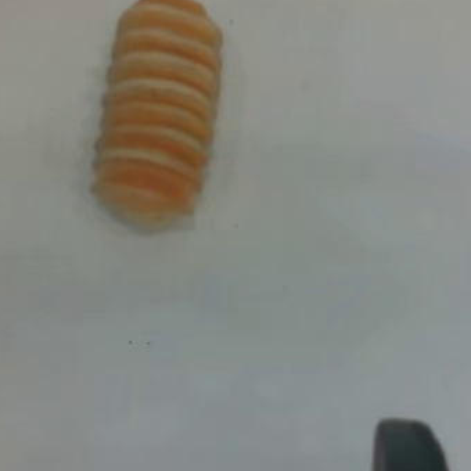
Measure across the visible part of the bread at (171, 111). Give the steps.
Real size: about 6.1 cm
Endpoints: (104, 101), (213, 118)
Apparent size = sqrt((213 - 104)^2 + (118 - 101)^2) = 110 px
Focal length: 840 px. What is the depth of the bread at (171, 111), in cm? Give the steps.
Distance = focal length * real size / apparent size = 840 * 6.1 / 110 = 46.6 cm
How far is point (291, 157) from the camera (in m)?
0.497
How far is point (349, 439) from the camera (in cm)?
42.5
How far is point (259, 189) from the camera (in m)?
0.487
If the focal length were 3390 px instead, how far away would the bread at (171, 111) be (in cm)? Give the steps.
Distance = focal length * real size / apparent size = 3390 * 6.1 / 110 = 188.0 cm
